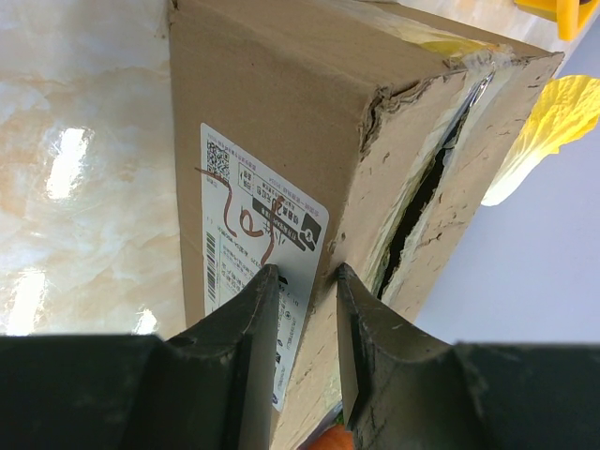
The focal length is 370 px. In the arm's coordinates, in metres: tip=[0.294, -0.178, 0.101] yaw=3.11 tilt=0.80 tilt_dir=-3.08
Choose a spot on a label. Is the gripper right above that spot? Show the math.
Label: at (261, 220)
Going straight down, the gripper lands at: (307, 272)
Gap right in the picture ≈ -0.006 m
Gap up in the picture ≈ 0.020 m
Picture right, in the arm's axes = (cos(yaw), sin(yaw)) = (cos(3.11), sin(3.11)) = (-1.000, 0.032)
Picture up, in the arm's axes = (-sin(yaw), cos(yaw)) = (-0.032, -1.000)
Move = gap right · picture right + gap up · picture up = -0.006 · (-1.000, 0.032) + 0.020 · (-0.032, -1.000) = (0.005, -0.020) m
Target = tip + move = (0.294, -0.178) + (0.005, -0.020) = (0.299, -0.198) m
Length of the move = √(0.005² + (-0.020)²) = 0.021 m
Lined up (within 0.02 m)? 0.021 ≥ 0.02, so no
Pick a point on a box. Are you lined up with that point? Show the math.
Box: at (347, 130)
Going straight down, the gripper lands at: (307, 272)
Gap right in the picture ≈ 0.005 m
Gap up in the picture ≈ 0.068 m
Picture right, in the arm's axes = (cos(yaw), sin(yaw)) = (cos(3.11), sin(3.11)) = (-1.000, 0.032)
Picture up, in the arm's axes = (-sin(yaw), cos(yaw)) = (-0.032, -1.000)
Move = gap right · picture right + gap up · picture up = 0.005 · (-1.000, 0.032) + 0.068 · (-0.032, -1.000) = (-0.007, -0.068) m
Target = tip + move = (0.294, -0.178) + (-0.007, -0.068) = (0.287, -0.246) m
Length of the move = √((-0.007)² + (-0.068)²) = 0.068 m
Lined up (within 0.02 m)? 0.068 ≥ 0.02, so no
